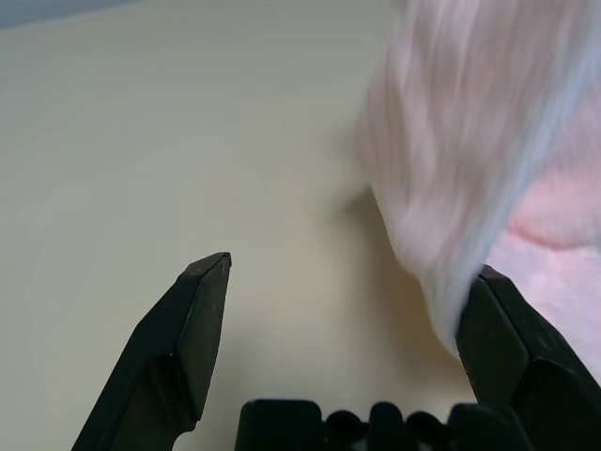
Input: Estimate depth: the spot at (237, 290). (Unit: metres) Reply in plain English.
Output: Maybe 0.224 m.
Input: Work out how far the spot at (103, 244) is from the camera's viewpoint. (Unit: metres) Reply in plain English.
Output: Roughly 0.260 m.
Input: Is the spot at (317, 305) nearer than 0.3 m to the camera or not? Answer yes or no.
Output: Yes
Input: What's the distance to the spot at (231, 340) from the camera position? (Unit: metres) Reply in plain English.
Output: About 0.201 m from the camera.
